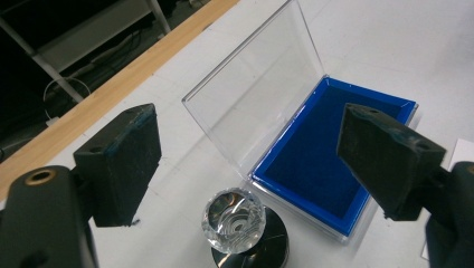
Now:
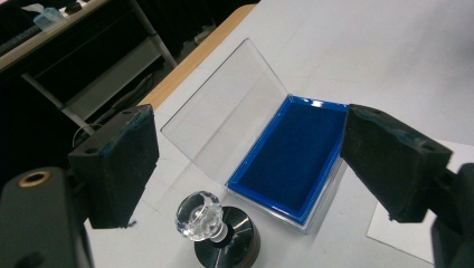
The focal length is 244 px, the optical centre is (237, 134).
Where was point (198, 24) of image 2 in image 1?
out of view
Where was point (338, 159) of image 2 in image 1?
hidden
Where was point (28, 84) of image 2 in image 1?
out of view
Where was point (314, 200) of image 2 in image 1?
[361, 207]
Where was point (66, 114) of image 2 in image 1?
[37, 62]
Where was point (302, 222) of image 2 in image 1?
[347, 233]
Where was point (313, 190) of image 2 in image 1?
[359, 195]
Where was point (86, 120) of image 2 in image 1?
[61, 72]
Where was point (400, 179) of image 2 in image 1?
on the gripper
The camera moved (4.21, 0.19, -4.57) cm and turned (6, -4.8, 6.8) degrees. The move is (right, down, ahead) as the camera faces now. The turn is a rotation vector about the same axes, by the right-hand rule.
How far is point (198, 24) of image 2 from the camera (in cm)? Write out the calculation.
In image 1: out of view, so can't triangulate
Estimated depth ≈ 219.4 cm
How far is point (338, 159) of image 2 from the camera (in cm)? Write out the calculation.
In image 1: hidden, so can't triangulate
Estimated depth ≈ 21.6 cm
